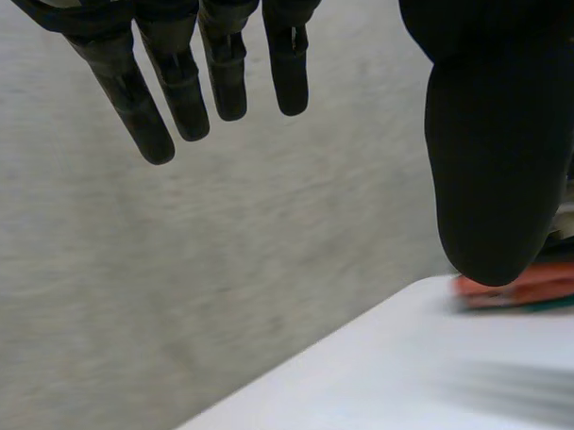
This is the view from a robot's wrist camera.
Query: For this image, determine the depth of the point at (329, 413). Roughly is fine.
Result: 18 in from the camera.
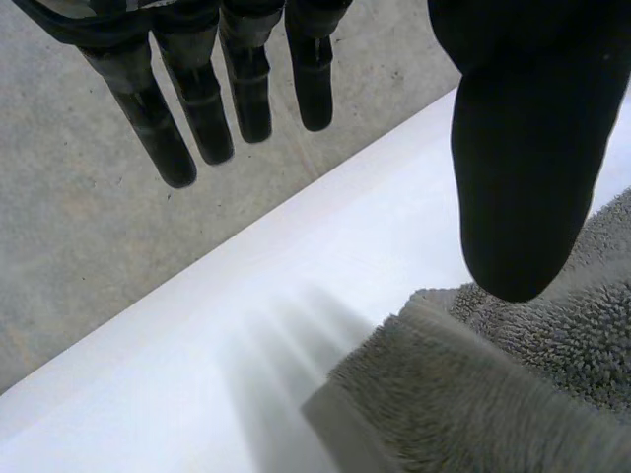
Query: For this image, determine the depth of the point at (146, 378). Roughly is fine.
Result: 13 in from the camera.
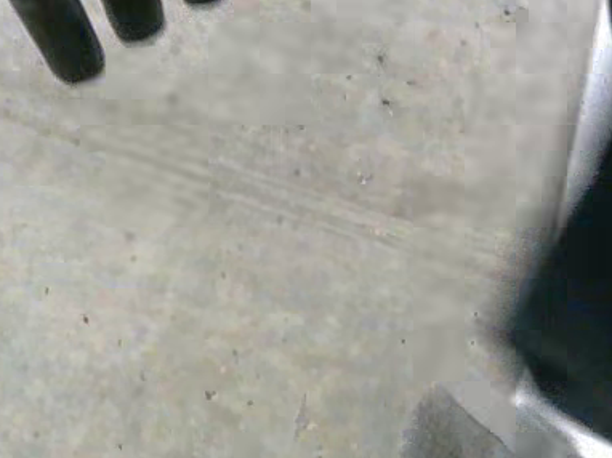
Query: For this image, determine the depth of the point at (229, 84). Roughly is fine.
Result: 20 in from the camera.
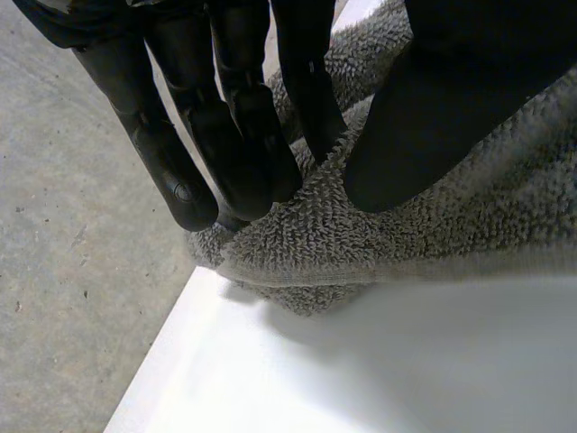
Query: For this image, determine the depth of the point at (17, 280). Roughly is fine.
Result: 15 in from the camera.
